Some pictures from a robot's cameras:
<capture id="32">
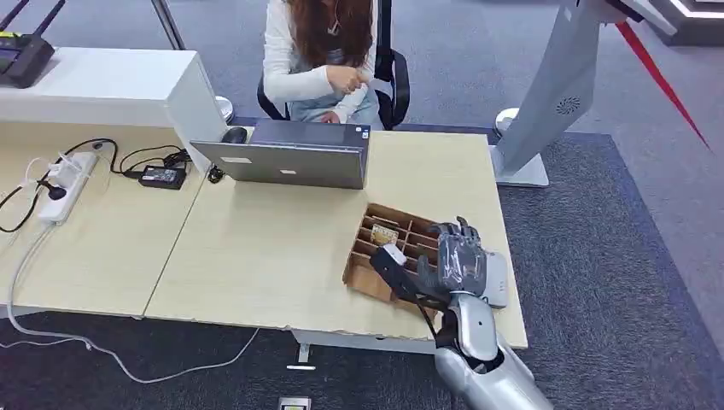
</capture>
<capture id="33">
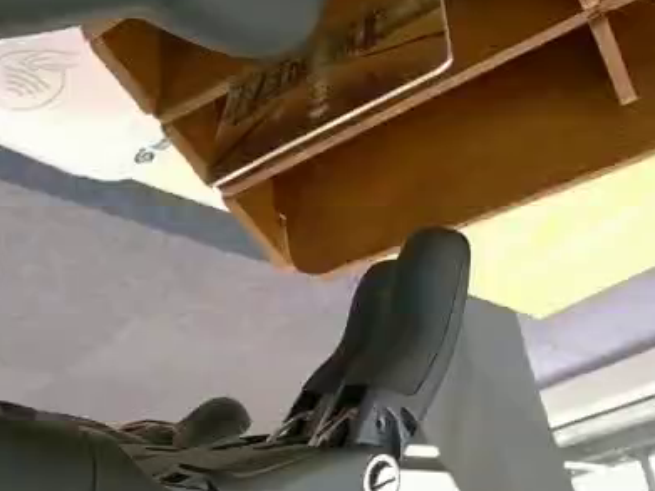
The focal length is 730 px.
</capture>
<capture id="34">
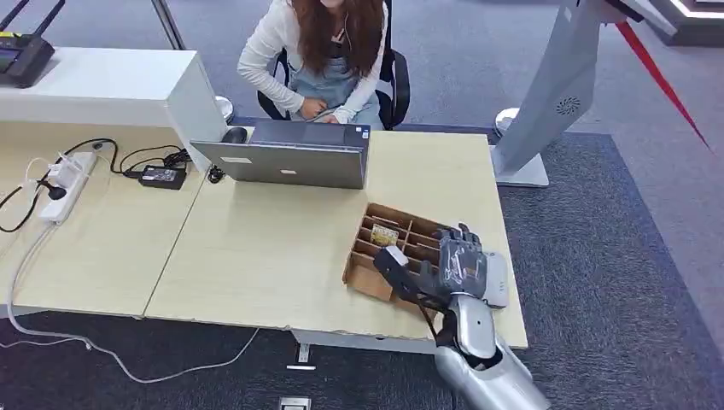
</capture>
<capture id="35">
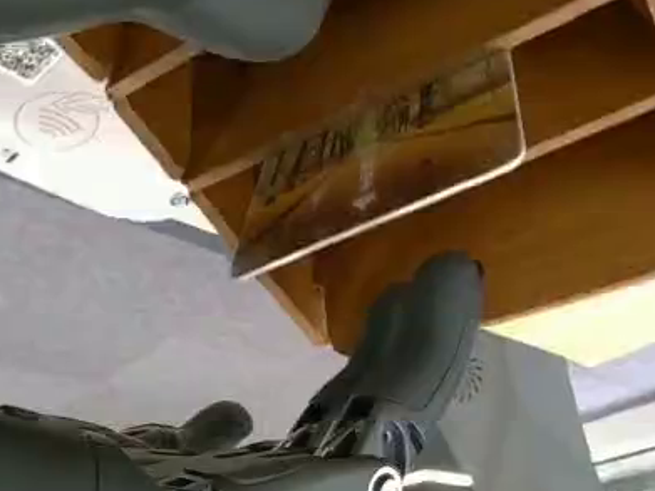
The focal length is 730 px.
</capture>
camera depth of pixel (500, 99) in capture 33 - 8in
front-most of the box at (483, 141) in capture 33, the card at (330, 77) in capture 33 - The card
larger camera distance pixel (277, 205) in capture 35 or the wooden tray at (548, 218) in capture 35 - The wooden tray at (548, 218) in capture 35
